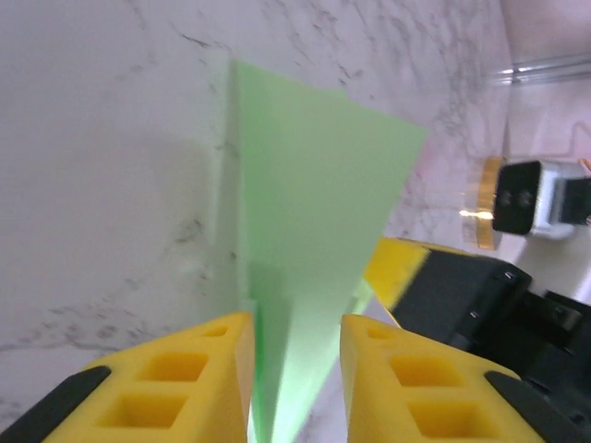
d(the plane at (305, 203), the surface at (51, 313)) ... 95mm
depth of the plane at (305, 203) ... 150mm
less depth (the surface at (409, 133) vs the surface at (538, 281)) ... the surface at (409, 133)
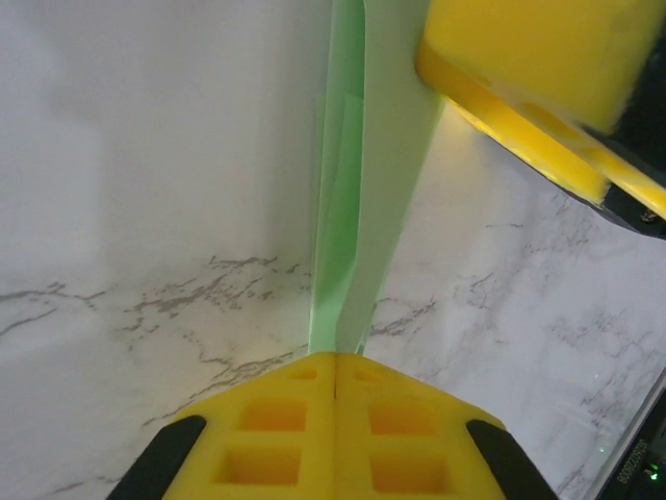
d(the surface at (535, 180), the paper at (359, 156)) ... 91mm
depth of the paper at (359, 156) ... 97mm
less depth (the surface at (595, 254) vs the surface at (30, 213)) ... the surface at (30, 213)
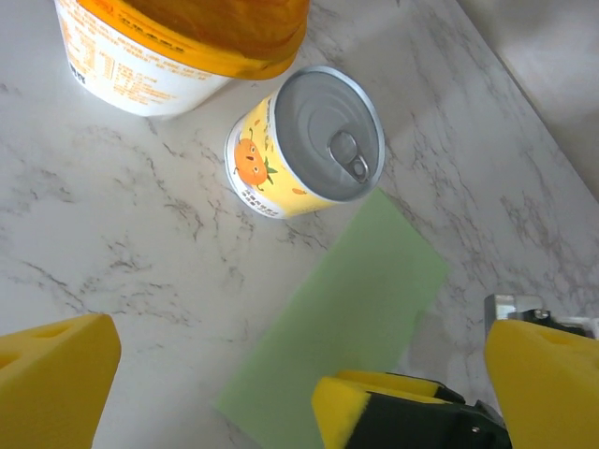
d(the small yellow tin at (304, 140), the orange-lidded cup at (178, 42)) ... 83mm
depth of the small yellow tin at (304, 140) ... 184mm
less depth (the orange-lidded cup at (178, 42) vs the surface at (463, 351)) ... the orange-lidded cup at (178, 42)
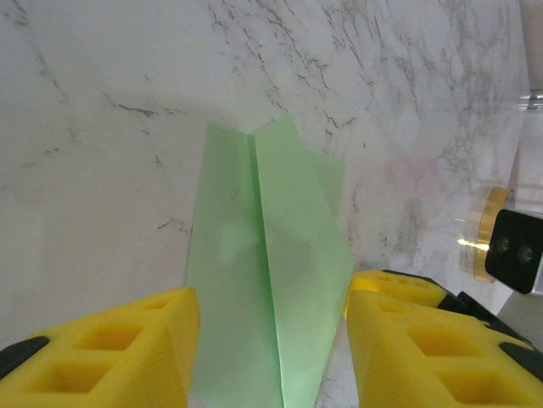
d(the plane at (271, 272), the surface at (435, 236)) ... 247mm
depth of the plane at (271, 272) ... 163mm
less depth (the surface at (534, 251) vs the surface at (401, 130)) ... the surface at (534, 251)
